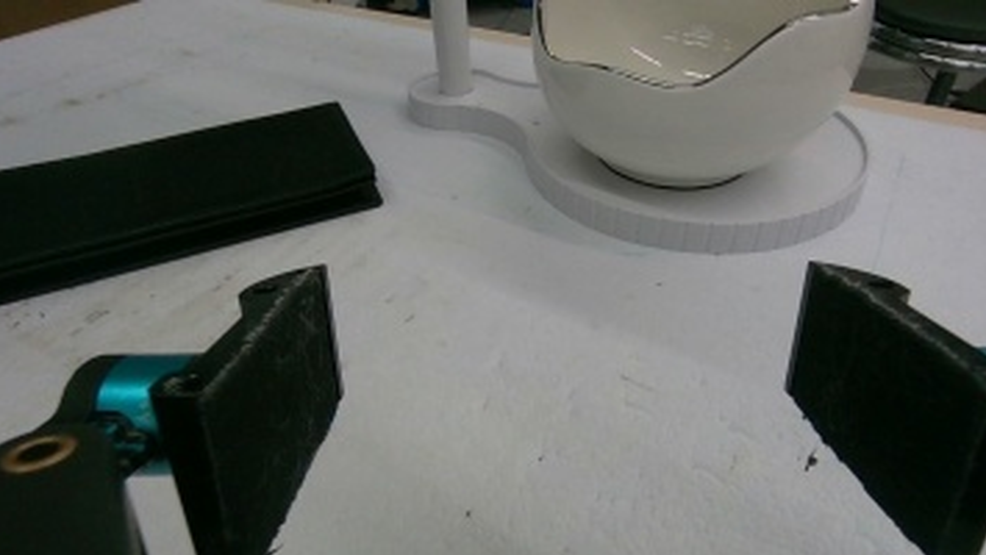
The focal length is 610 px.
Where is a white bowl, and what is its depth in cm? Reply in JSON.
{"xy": [679, 90], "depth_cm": 21.3}
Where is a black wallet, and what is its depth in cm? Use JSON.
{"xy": [48, 226], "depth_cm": 25.8}
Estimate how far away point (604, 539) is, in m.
0.164
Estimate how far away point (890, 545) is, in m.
0.160
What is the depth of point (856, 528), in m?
0.163
